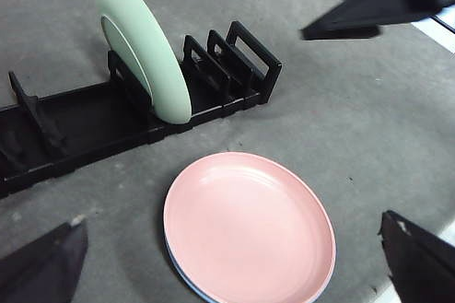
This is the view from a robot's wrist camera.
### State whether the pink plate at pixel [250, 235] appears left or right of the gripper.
right

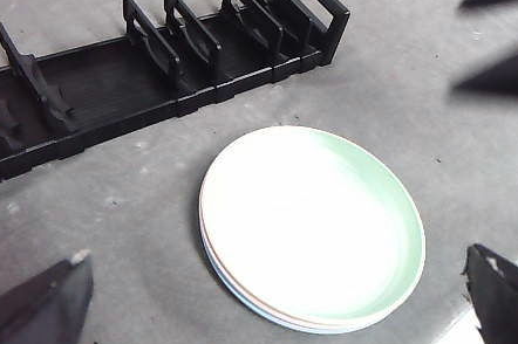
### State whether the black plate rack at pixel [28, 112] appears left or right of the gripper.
left

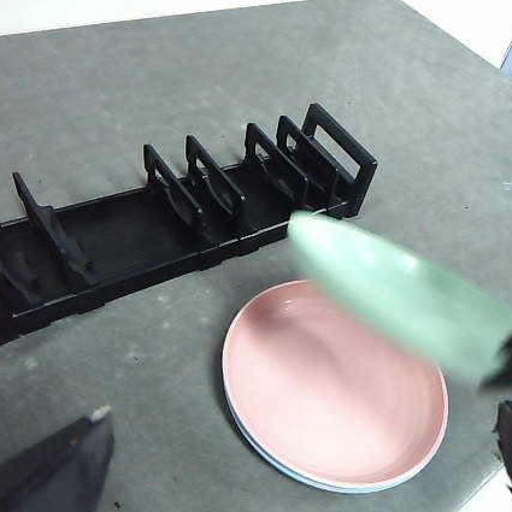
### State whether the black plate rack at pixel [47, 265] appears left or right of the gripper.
left

